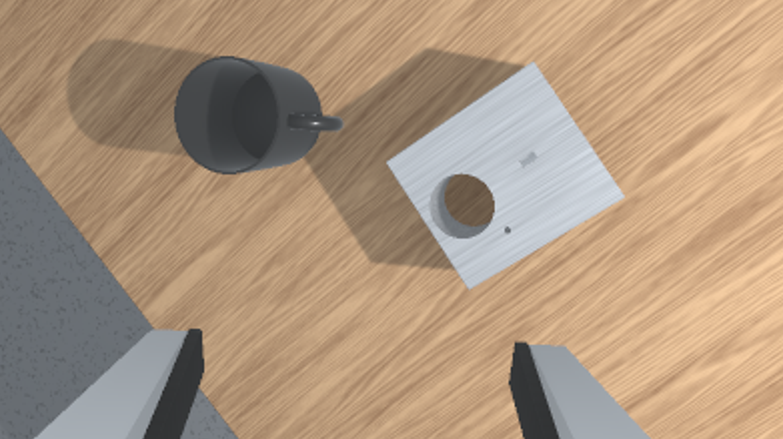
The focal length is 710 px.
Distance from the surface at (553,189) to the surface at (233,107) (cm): 24.9
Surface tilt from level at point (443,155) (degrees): 0
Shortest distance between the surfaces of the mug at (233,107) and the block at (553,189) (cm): 4.1
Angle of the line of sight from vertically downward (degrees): 16
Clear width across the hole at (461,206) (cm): 4.1
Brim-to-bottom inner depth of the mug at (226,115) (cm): 7.8
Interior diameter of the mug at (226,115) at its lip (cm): 7.2
